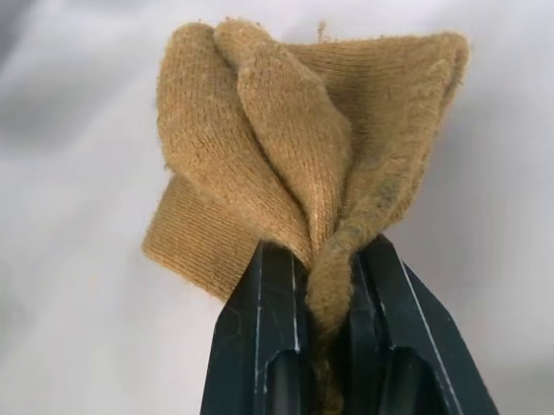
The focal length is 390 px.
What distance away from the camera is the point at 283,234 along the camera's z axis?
0.072 meters

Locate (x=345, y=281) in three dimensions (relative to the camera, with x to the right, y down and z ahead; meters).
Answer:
(0.011, 0.012, 0.065)

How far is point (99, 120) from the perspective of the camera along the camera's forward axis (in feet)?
0.563

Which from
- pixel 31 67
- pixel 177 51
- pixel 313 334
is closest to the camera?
pixel 313 334

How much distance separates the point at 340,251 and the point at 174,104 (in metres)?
0.048

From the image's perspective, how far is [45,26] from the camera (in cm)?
20.2

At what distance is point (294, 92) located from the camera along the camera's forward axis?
79 mm

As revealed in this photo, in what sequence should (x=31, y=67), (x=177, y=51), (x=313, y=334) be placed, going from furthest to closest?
(x=31, y=67) > (x=177, y=51) > (x=313, y=334)

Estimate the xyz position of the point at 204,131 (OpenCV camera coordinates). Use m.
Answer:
(-0.015, -0.016, 0.080)

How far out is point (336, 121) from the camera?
8.2cm

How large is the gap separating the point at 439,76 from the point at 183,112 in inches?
2.10

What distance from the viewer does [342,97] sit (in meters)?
0.101

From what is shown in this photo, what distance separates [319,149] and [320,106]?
0.010m

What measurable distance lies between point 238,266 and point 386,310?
0.139 feet

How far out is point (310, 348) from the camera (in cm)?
6.4

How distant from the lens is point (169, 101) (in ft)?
0.278

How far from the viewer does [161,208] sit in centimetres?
11.3

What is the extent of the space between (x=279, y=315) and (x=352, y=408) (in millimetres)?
19

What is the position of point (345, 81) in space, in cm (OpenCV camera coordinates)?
(1.8, -3.3, 10.2)

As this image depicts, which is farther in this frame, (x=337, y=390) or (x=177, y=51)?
(x=177, y=51)

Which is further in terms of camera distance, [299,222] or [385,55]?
[385,55]

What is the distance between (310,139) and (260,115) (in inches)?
0.44

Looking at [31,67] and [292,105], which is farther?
[31,67]
